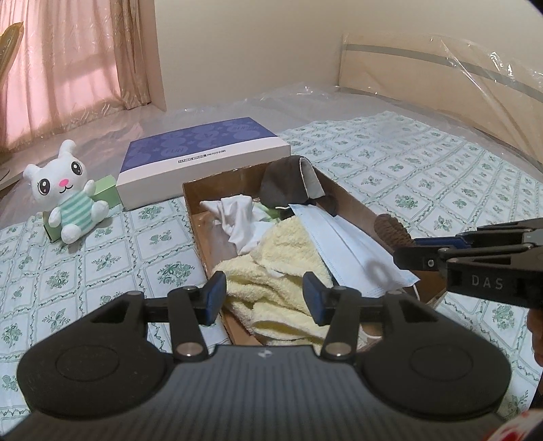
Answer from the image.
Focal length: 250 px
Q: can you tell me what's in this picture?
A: a brown box full of crumpled cloth-like items sits near a white plush toy and a navy and white box, with black robot grippers around it.
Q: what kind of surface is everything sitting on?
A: things are resting on a pale fabric-like surface with a small dark speckled pattern.
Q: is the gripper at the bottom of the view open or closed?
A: it's open, with its two black fingers spread apart.
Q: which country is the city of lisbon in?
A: portugal
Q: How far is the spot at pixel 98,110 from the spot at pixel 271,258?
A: Somewhere around 193.5 centimeters.
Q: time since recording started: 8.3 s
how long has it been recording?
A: 8.3 seconds
